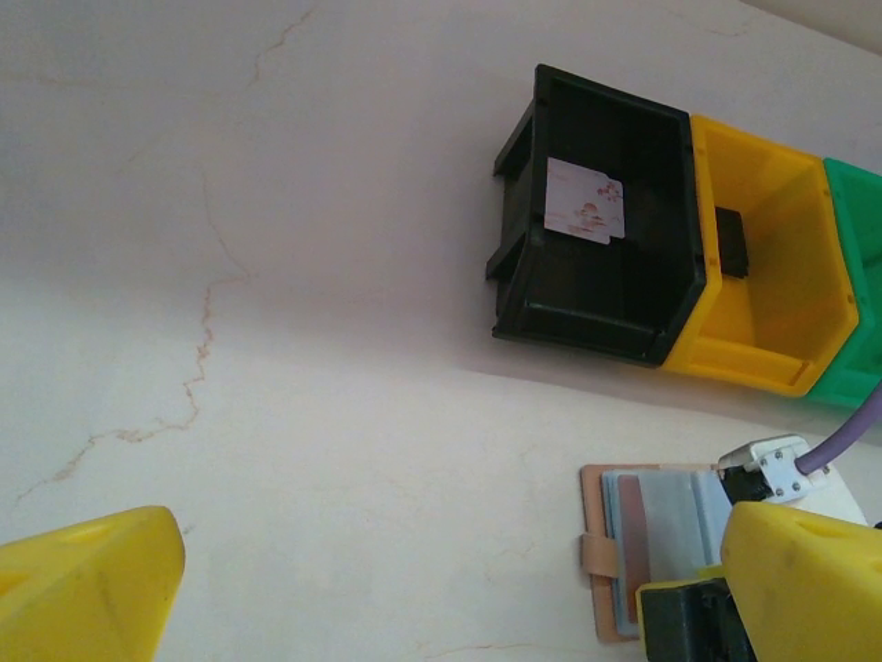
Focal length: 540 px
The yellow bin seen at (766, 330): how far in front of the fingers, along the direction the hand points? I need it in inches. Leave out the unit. 12.3
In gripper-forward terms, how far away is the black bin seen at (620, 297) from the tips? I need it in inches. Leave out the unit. 12.0
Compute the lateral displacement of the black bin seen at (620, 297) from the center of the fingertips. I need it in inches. right by 5.1
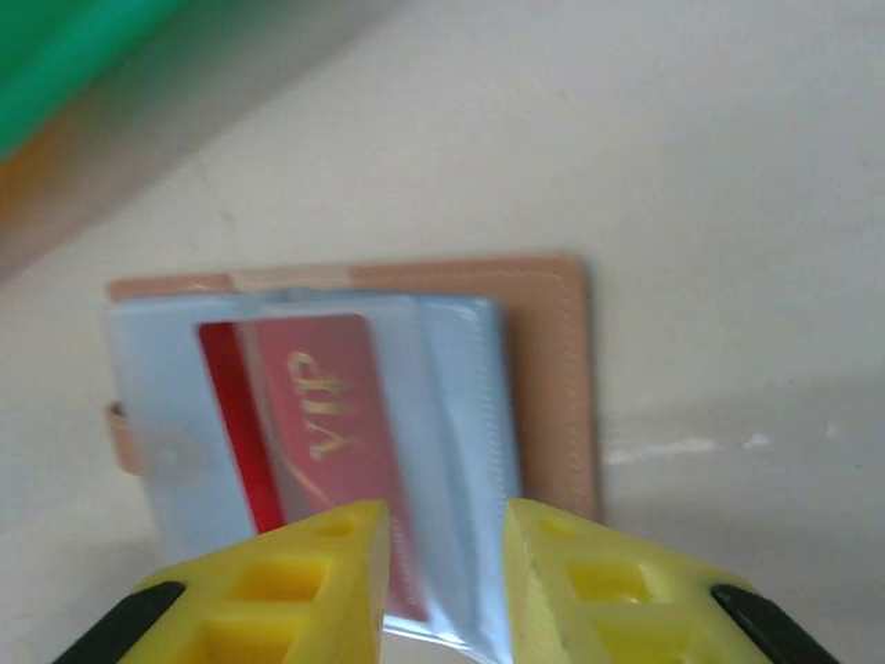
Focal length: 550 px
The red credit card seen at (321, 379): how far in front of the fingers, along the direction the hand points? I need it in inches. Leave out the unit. 2.1
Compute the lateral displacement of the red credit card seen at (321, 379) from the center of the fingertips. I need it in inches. left by 1.3
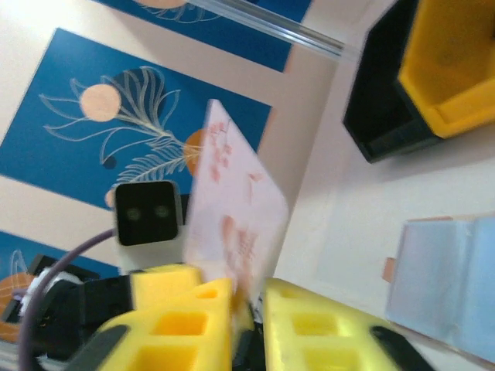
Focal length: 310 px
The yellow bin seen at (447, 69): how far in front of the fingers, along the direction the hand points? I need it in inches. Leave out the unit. 8.8
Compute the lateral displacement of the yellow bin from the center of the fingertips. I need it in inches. right by 7.0
